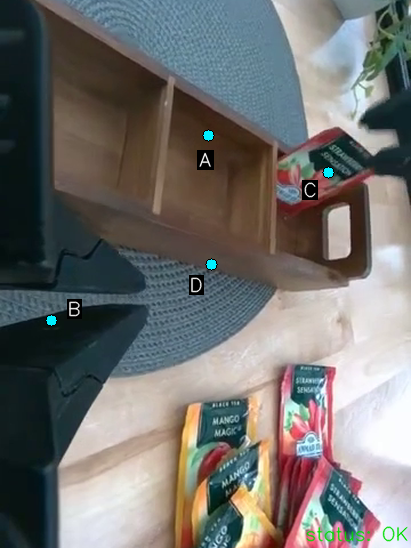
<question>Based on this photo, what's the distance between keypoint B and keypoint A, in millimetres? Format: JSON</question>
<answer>{"answer_mm": 158}</answer>
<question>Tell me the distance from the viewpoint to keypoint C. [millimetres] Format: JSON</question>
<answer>{"answer_mm": 233}</answer>
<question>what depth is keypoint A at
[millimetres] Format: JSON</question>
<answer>{"answer_mm": 211}</answer>
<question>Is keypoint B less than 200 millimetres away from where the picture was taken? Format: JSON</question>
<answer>{"answer": true}</answer>
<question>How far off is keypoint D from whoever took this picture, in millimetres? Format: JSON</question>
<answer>{"answer_mm": 222}</answer>
